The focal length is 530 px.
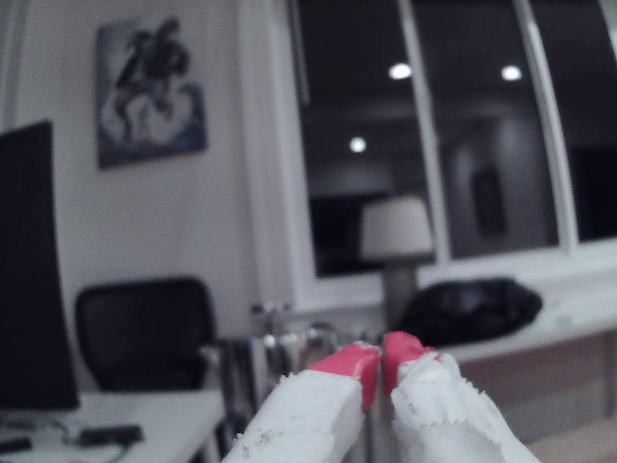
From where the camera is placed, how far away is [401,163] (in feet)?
3.313

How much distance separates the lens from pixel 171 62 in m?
0.841

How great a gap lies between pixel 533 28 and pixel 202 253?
0.892 meters

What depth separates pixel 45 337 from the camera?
43.0 cm

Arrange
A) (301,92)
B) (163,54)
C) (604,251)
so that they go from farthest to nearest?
(604,251)
(301,92)
(163,54)

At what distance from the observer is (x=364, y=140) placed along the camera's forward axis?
995 millimetres

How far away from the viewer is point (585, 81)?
1.079 meters

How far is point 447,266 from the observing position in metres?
1.047

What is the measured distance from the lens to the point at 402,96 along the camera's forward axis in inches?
39.74

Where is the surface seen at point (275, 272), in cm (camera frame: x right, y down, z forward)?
(-5.5, 6.8, 87.6)

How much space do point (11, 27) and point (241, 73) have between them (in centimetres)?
46.2

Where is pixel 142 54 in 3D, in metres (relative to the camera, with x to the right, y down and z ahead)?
(-0.294, -0.310, 0.833)

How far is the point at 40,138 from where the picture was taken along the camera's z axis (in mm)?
425

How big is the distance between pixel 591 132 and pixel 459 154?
1.221 feet

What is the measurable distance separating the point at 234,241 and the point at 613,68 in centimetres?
101.8

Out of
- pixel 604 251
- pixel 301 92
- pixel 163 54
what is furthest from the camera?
pixel 604 251

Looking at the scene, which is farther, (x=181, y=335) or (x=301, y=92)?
(x=301, y=92)

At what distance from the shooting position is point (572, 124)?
107.8cm

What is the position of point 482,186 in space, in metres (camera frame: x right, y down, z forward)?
(0.362, -0.095, 1.057)

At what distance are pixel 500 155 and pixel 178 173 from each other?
662mm

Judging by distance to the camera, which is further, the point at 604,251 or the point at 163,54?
the point at 604,251

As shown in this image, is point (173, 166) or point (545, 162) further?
point (545, 162)

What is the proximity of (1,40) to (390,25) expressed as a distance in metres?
0.781
